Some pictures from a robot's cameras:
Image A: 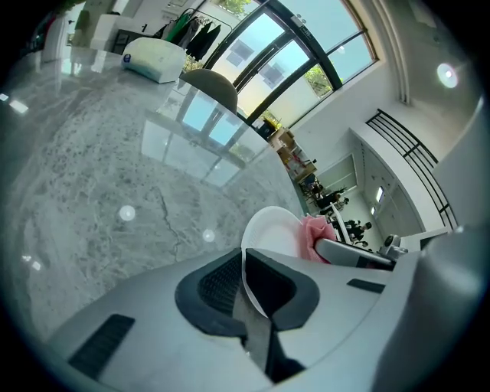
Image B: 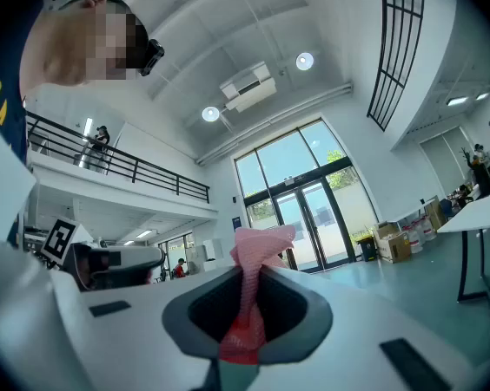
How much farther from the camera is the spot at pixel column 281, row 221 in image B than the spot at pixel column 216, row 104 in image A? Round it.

3.5 metres

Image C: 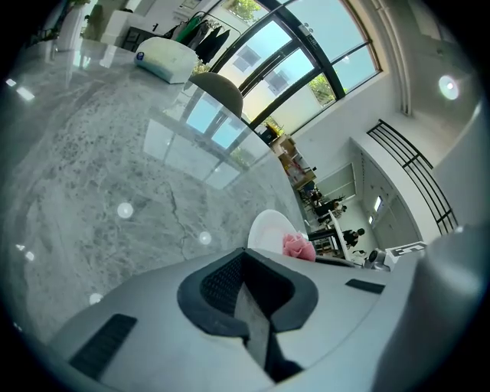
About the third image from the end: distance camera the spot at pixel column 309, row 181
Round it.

3.9 metres

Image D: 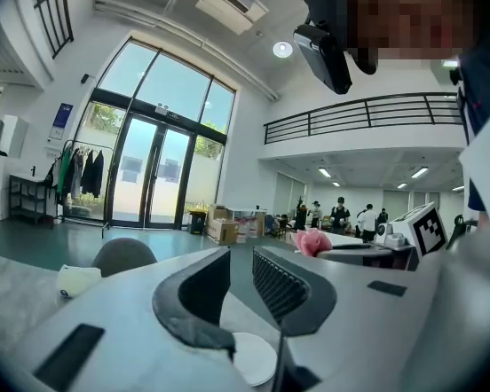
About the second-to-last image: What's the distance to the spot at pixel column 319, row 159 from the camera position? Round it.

3.4 metres

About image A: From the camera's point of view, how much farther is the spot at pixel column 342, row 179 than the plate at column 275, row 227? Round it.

4.0 metres

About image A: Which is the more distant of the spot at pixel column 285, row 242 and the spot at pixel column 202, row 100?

the spot at pixel column 202, row 100

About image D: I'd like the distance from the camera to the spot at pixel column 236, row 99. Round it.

3.7 metres

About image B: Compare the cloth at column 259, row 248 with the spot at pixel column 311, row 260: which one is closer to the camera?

the cloth at column 259, row 248

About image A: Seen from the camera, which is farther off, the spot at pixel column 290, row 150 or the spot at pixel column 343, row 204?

the spot at pixel column 343, row 204

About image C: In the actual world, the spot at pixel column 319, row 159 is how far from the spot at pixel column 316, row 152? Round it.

0.3 metres

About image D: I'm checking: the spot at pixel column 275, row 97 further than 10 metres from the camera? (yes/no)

no

